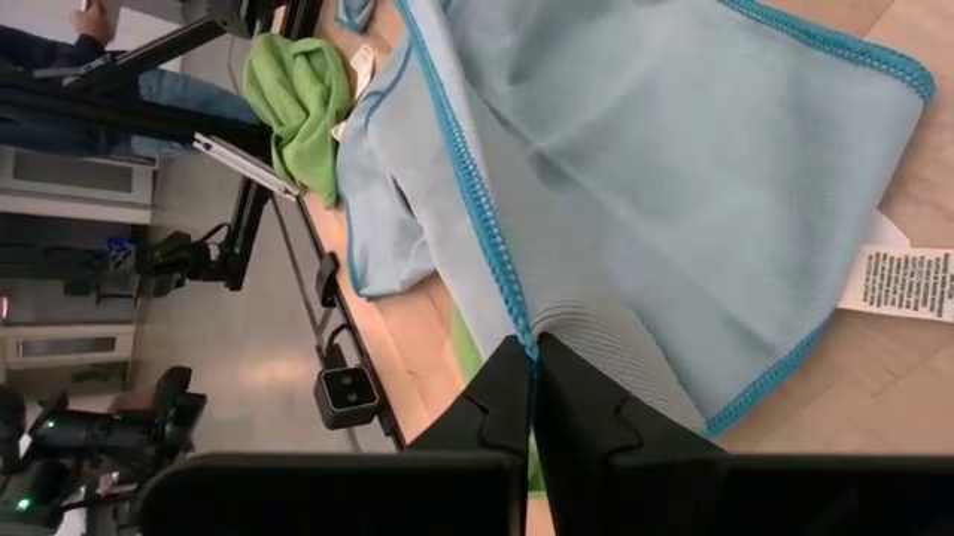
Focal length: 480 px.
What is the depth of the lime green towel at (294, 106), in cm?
54.9
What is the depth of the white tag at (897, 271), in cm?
16.5
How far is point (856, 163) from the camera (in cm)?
17.0
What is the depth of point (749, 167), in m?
0.191
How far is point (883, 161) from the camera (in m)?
0.168
